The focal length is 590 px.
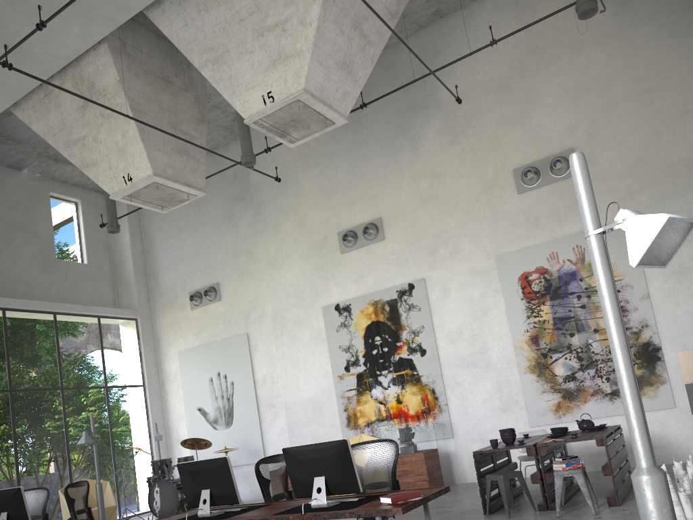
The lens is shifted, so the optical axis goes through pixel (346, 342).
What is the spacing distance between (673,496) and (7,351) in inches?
498

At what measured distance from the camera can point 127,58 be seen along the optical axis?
9.63m

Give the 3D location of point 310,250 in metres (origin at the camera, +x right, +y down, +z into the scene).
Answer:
(-0.75, -1.95, 12.61)

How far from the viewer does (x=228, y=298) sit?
566 inches

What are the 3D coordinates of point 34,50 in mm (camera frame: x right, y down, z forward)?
(-4831, -4519, 9195)

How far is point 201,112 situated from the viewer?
10.9 metres

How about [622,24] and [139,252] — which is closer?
[622,24]

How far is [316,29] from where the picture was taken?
7.85 m

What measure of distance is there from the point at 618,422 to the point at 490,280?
3172 mm

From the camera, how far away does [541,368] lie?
10.0m

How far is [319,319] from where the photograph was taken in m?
12.5

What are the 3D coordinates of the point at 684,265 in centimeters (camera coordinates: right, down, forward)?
(513, -117, 902)

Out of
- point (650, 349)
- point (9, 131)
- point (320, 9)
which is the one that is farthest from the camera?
point (9, 131)

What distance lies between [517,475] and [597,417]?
3133mm

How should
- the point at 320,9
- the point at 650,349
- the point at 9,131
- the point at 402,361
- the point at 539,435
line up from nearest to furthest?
the point at 320,9 < the point at 539,435 < the point at 650,349 < the point at 402,361 < the point at 9,131

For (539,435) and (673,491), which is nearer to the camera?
(673,491)

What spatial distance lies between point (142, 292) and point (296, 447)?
11653 millimetres

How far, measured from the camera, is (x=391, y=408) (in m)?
11.5

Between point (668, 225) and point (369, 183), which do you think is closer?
point (369, 183)

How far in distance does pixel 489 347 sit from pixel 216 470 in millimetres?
6218

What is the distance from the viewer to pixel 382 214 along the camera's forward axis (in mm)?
11750

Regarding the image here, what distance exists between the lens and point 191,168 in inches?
409

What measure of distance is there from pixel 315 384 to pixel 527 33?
25.0 feet
